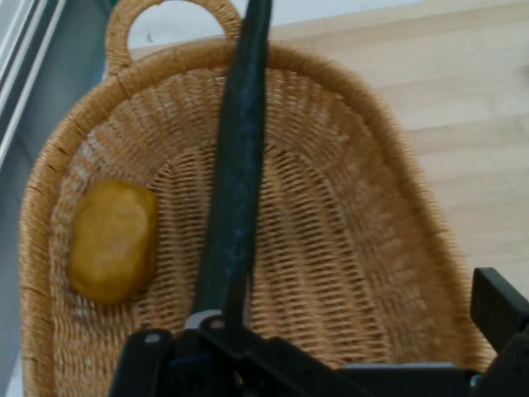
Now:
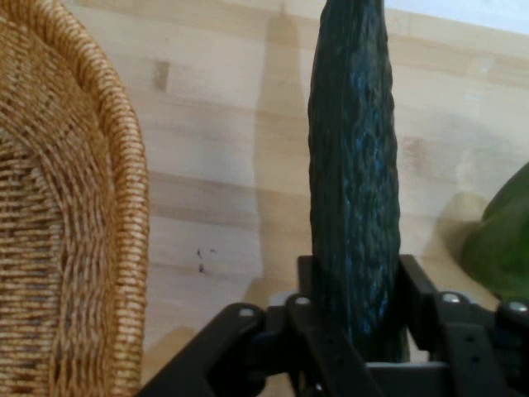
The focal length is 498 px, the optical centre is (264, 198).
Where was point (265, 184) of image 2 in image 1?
[440, 121]
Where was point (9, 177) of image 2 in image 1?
[289, 162]
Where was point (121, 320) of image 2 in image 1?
[416, 182]
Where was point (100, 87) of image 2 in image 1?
[347, 82]
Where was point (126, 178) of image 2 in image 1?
[384, 119]
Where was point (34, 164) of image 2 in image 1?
[299, 151]
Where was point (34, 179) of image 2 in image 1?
[302, 160]
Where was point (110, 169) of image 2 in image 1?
[364, 124]
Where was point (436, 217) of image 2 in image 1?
out of view
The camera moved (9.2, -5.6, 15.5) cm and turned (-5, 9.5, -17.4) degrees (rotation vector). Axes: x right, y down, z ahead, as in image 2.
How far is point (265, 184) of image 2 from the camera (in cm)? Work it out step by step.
Same point in image 1: (440, 121)
Lens distortion: small
With the camera's turn undone = (440, 121) rotated by (5, -9.5, 17.4) degrees = (375, 124)
Shift in x = 375 - 265 = 110 px
Pixels from centre = 375 - 264 = 111 px
Depth = (focal length · move right - pixels from centre · move ahead) / shift = (498 · 9.2 - 111 · 15.5) / 110 = (4581.6 - 1720.5) / 110 = 2861.1 / 110 = 26.0 cm
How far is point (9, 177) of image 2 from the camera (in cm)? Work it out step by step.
Same point in image 1: (289, 162)
Lens distortion: small
With the camera's turn undone = (289, 162) rotated by (5, -9.5, 17.4) degrees = (224, 115)
Shift in x = 224 - 9 = 215 px
Pixels from centre = 224 - 264 = -40 px
Depth = (focal length · move right - pixels from centre · move ahead) / shift = (498 · 9.2 - (-40) · 15.5) / 215 = (4581.6 - (-620)) / 215 = 5201.6 / 215 = 24.2 cm
